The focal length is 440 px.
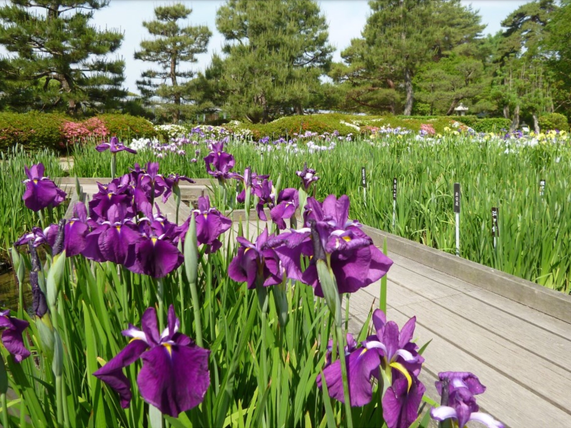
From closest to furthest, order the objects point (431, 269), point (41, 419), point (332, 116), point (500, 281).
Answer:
point (41, 419)
point (500, 281)
point (431, 269)
point (332, 116)

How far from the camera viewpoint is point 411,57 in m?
31.2

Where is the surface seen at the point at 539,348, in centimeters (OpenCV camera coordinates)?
(118, 63, 205)

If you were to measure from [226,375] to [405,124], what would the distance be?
64.4 ft

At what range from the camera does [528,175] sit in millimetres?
4224

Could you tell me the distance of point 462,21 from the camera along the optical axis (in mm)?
43330

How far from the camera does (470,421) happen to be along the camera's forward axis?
1.49m

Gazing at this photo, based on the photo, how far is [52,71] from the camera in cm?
2089

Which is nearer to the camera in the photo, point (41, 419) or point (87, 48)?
point (41, 419)

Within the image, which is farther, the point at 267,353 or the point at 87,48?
the point at 87,48

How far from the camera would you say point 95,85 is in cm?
2176

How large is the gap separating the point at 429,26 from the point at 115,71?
22.3 metres

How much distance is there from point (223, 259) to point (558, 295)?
1802mm

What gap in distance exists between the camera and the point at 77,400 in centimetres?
119

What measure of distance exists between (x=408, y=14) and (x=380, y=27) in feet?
7.06

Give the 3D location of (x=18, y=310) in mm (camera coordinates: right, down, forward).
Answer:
(-843, 305, 1389)

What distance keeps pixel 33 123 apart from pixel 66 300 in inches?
517

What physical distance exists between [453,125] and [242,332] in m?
12.8

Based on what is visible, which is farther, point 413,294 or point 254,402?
point 413,294

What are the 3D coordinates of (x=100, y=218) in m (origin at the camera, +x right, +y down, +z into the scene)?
(-0.59, 0.01, 1.40)

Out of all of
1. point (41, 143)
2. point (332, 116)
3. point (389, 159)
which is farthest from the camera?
point (332, 116)

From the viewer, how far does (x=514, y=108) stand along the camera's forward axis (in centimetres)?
3698

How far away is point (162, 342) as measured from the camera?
754mm
